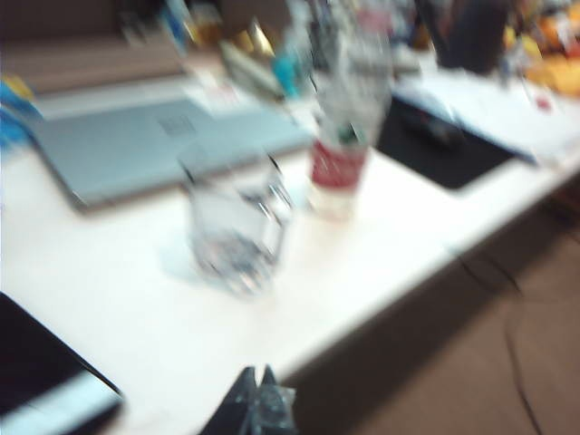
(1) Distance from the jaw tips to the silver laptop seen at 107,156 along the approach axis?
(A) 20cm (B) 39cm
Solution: (B)
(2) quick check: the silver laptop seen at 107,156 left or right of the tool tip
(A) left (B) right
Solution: (A)
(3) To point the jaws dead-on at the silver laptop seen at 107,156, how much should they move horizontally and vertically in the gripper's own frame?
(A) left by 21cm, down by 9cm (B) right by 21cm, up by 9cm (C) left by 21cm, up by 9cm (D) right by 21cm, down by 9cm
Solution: (A)
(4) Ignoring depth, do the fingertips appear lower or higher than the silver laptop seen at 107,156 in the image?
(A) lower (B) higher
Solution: (A)
